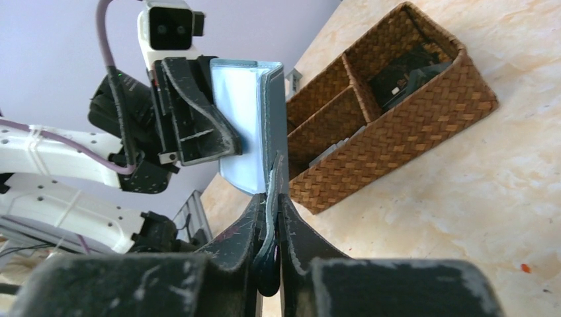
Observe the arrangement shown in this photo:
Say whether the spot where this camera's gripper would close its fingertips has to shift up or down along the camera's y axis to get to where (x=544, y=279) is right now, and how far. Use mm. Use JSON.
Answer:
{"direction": "down", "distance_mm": 64}

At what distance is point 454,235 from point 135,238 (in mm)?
466

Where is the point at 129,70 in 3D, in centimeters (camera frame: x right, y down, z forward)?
(-36.7, -21.7, 68.9)

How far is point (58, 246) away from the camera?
2.398 ft

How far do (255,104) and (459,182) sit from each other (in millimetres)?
222

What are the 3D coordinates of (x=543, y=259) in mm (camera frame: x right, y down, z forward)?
(192, 72, 206)

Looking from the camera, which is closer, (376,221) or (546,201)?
(546,201)

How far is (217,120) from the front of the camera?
22.2 centimetres

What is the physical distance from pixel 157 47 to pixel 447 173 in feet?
1.04

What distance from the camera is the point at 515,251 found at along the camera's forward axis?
0.22 metres

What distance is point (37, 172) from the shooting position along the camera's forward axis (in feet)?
1.23

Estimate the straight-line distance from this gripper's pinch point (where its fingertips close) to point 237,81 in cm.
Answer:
9.6

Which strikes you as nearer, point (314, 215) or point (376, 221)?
point (376, 221)

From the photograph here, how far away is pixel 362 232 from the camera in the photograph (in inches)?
13.25

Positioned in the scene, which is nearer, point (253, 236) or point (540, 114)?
point (253, 236)

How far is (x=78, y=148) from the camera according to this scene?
0.36 metres

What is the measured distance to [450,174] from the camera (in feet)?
0.96

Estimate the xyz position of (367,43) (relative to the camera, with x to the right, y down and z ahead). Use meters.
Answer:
(0.131, -0.176, 0.429)

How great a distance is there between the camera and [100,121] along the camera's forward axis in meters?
0.33

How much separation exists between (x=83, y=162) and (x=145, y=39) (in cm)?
19.6

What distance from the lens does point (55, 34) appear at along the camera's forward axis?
0.62 m

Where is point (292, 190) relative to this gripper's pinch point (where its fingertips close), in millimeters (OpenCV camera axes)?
(19, 18, 222)

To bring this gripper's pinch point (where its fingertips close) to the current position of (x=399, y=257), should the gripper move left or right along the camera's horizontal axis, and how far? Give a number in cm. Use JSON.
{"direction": "right", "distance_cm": 12.4}

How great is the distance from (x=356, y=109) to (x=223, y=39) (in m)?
0.50

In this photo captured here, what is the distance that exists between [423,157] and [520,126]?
9.2 centimetres

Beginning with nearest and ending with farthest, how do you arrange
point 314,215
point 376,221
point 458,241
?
point 458,241 < point 376,221 < point 314,215

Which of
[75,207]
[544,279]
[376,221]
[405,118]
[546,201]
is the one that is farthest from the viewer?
[75,207]
